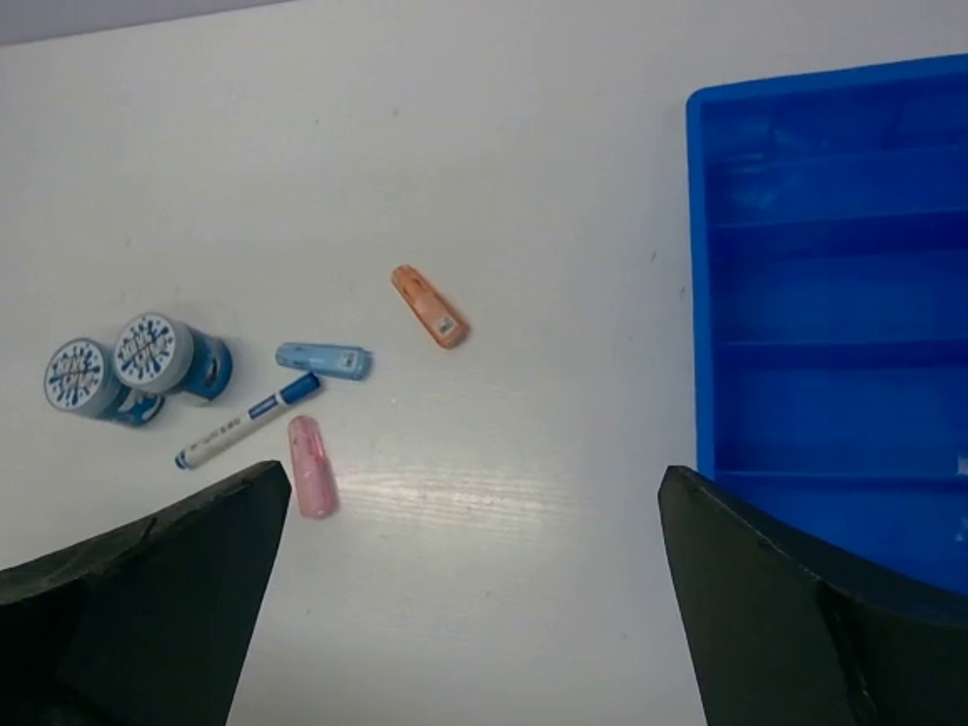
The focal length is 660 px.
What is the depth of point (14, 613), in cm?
6.8
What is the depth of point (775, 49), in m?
0.518
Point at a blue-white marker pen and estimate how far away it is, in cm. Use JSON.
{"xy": [222, 438], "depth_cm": 55.4}
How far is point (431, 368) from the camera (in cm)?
52.9
